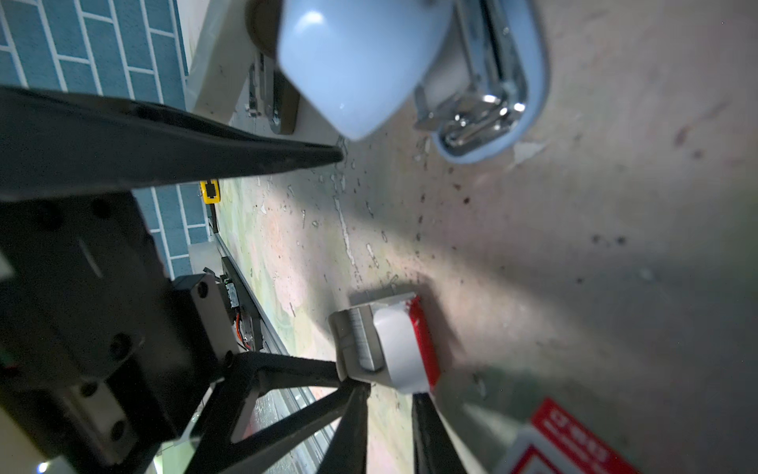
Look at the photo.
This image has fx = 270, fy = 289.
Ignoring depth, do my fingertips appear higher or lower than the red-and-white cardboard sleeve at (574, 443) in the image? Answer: Higher
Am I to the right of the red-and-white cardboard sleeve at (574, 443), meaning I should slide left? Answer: Nope
